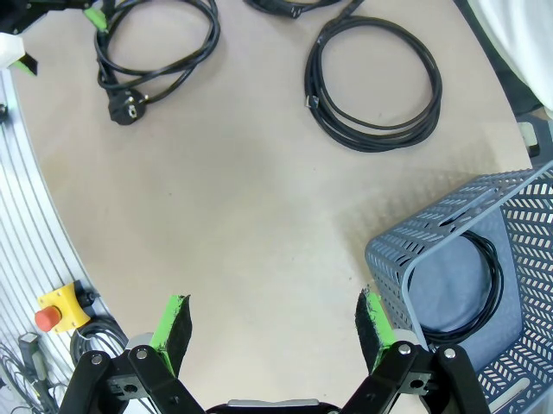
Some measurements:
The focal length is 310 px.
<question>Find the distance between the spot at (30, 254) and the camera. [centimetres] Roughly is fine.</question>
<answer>About 47 cm.</answer>
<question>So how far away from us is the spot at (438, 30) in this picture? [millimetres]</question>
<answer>Roughly 319 mm.</answer>
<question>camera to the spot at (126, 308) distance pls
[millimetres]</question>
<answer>Its depth is about 337 mm.</answer>
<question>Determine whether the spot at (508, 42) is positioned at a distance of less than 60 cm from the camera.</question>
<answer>yes</answer>
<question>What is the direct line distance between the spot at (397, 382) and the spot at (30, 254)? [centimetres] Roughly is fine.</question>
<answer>Around 64 cm.</answer>
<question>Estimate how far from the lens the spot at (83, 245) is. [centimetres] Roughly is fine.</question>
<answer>Depth: 33 cm.</answer>
